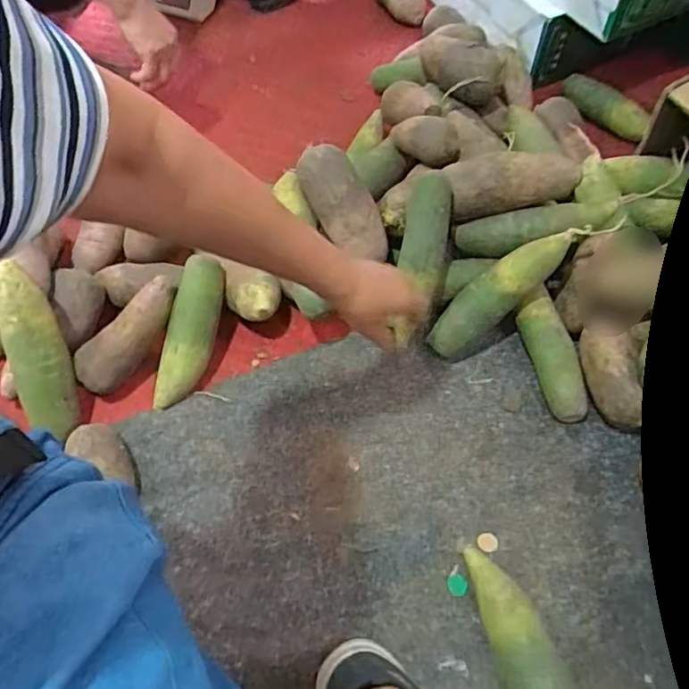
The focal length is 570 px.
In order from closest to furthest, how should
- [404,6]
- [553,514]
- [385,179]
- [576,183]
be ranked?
[553,514] → [576,183] → [385,179] → [404,6]

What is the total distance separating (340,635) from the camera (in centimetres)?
55.9

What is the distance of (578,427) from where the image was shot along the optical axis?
652 mm

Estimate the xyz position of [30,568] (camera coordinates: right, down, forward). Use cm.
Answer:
(-14.0, 10.0, 25.2)

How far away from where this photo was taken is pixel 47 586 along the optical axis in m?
0.25

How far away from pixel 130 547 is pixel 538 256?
0.52 metres

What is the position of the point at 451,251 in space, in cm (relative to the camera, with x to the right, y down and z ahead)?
(14.0, -12.3, 74.5)

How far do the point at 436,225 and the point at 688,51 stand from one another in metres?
0.57

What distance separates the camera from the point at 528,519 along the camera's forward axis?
605mm

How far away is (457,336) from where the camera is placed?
0.69 meters

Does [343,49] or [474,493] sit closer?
[474,493]

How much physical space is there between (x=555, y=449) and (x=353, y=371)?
0.25 m

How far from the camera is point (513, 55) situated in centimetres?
90.5

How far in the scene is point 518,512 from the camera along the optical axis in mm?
611

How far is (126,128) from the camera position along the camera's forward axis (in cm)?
29.2

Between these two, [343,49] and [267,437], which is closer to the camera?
[267,437]

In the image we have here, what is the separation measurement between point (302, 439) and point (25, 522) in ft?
1.34

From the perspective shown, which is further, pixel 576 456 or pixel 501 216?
pixel 501 216

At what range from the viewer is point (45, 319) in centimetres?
63.0

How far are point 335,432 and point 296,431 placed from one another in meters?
0.05

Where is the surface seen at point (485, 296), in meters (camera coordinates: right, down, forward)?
(0.164, -0.055, 0.657)

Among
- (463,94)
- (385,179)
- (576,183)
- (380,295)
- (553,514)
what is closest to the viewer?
(380,295)

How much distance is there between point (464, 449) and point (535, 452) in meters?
0.08
